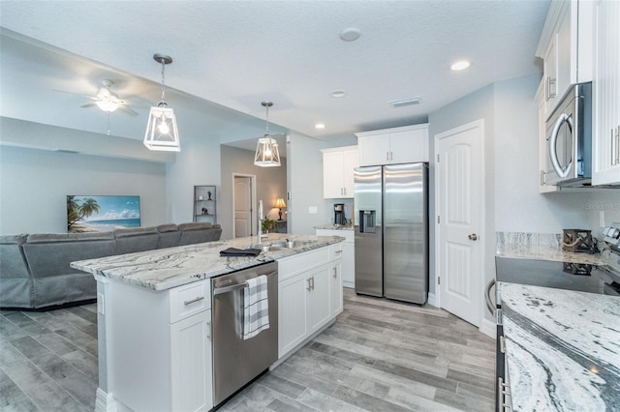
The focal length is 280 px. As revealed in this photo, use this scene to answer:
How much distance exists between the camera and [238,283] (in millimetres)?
1869

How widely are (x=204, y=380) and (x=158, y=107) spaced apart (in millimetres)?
1973

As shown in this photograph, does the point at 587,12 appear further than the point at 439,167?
No

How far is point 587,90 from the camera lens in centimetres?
128

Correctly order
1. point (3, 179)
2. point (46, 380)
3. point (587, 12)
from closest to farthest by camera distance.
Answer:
point (587, 12), point (46, 380), point (3, 179)

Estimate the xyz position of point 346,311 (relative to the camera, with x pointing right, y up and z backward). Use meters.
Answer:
(0.45, -1.32, -3.52)

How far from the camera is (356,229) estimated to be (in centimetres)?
411

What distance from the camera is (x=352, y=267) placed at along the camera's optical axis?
4457 millimetres

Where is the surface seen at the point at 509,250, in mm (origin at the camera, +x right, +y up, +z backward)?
(1701, -377, -2420)

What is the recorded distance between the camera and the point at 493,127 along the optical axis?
9.20 feet

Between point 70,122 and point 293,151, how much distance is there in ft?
13.4

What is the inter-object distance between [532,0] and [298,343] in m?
2.92

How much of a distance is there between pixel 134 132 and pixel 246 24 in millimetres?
5304

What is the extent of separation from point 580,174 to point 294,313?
210 cm

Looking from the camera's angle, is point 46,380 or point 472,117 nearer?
point 46,380

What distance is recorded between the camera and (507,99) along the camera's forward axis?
273 cm

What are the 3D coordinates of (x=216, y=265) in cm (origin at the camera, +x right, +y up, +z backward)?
(-62, -39, -186)

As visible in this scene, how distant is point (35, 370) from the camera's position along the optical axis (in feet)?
7.55

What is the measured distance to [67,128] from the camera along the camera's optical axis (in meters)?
5.49

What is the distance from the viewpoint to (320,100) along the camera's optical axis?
3.18m

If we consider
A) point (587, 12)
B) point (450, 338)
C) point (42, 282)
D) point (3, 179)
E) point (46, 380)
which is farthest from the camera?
point (3, 179)

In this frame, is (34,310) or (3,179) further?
(3,179)

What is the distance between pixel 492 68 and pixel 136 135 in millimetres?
6571
